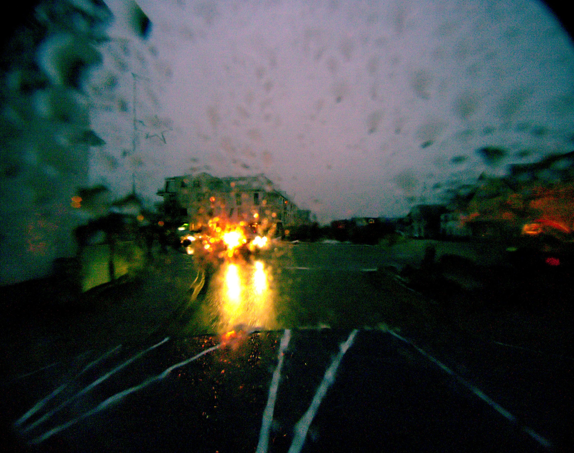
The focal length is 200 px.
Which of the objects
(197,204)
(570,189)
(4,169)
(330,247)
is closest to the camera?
(4,169)

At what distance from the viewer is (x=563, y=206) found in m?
22.8

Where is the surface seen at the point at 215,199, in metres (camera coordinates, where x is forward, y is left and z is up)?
(43.67, 15.68, 6.37)

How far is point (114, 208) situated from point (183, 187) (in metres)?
41.0

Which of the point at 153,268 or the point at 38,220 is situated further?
the point at 153,268

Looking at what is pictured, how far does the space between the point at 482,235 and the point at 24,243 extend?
50640mm

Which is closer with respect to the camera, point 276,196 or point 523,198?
point 523,198

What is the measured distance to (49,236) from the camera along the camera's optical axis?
4929 millimetres

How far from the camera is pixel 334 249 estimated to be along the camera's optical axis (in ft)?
45.3

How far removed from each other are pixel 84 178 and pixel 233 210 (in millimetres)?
37760

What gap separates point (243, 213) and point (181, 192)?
15.2 m

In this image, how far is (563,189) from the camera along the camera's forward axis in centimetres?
2278

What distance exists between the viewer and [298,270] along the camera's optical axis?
756 centimetres

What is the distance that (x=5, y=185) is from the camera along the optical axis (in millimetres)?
4126

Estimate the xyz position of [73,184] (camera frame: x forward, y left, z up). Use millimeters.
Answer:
(5434, 5792, 1192)

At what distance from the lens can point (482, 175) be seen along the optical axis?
3469 cm

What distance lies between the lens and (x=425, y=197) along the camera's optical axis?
2909cm

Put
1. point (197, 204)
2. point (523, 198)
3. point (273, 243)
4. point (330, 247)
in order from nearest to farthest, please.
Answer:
point (330, 247) → point (273, 243) → point (523, 198) → point (197, 204)

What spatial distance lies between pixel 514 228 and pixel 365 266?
1419 inches

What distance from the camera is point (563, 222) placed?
22.8m

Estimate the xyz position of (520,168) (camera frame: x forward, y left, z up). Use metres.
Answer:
(31.47, -36.21, 9.38)

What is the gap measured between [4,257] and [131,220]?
497 cm

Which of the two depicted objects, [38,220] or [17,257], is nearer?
[17,257]
